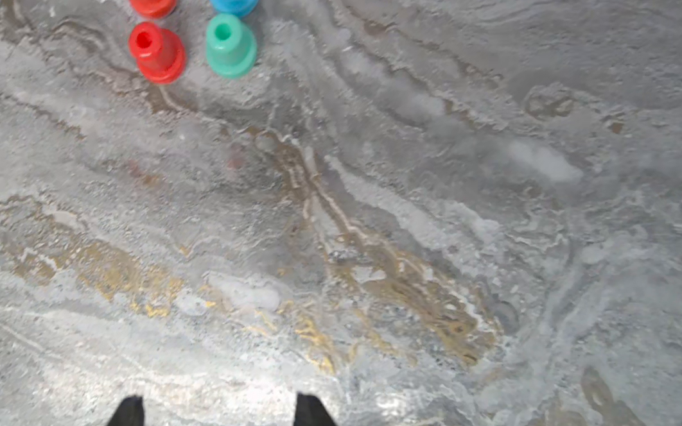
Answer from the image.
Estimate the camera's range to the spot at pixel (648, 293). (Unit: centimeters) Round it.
24cm
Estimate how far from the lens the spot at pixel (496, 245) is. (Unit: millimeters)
236mm
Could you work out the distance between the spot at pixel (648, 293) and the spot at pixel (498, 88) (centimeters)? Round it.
11cm
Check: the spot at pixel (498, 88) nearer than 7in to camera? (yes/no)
no
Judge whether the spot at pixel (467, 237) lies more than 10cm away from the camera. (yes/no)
yes
